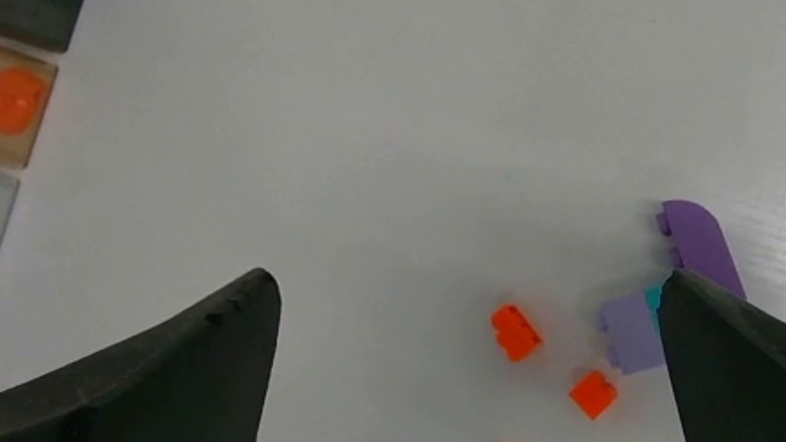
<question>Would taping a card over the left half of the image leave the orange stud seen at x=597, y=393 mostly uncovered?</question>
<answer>yes</answer>
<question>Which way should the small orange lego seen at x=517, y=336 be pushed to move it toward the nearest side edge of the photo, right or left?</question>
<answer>right</answer>
